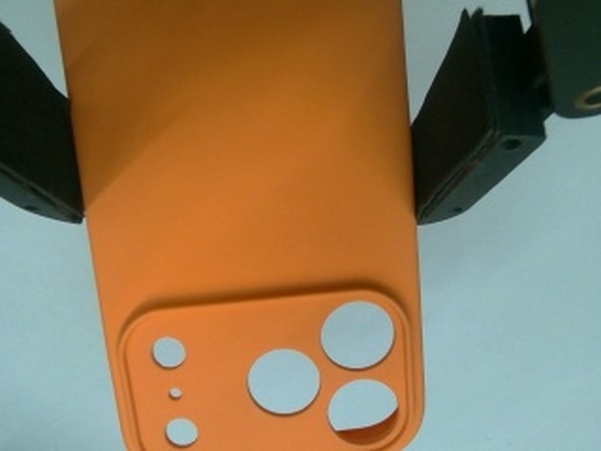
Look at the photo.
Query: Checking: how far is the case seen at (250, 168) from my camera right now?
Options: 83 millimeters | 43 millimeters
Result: 83 millimeters
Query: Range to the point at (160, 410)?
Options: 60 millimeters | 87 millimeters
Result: 87 millimeters
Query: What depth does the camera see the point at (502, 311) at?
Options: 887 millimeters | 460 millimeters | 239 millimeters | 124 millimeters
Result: 239 millimeters
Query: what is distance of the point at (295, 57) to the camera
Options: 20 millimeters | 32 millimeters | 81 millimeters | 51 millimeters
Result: 81 millimeters
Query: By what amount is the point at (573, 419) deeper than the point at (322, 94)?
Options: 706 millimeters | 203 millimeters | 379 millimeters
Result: 203 millimeters
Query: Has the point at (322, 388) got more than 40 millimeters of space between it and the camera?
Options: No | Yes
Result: Yes
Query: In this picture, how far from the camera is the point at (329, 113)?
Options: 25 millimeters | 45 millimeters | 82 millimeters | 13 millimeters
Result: 82 millimeters
